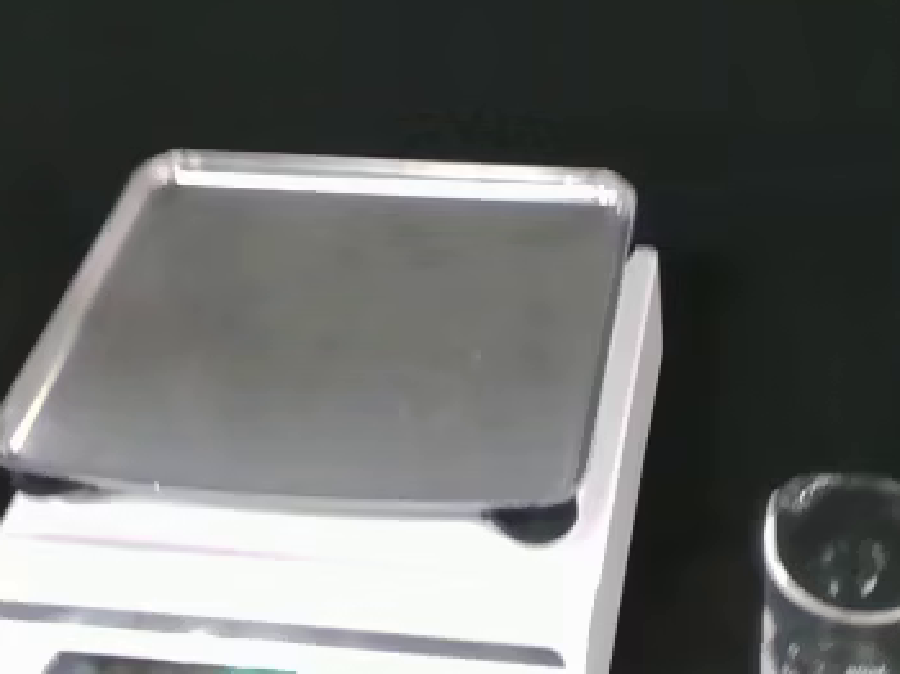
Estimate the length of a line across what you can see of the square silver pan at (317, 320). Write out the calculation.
Actual size ≈ 18.3 cm
Opposite edges: (49, 320), (607, 345)
Size in the image = sqrt((607 - 49)^2 + (345 - 320)^2) = 559 px
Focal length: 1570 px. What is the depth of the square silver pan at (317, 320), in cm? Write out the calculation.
Depth = focal length * actual size / size in the image = 1570 * 18.3 / 559 = 51.4 cm
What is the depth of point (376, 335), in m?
0.507
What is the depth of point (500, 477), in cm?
45.8
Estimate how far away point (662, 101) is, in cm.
71.5
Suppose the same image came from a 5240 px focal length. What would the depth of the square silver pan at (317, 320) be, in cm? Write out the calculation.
Depth = focal length * actual size / size in the image = 5240 * 18.3 / 559 = 171.5 cm
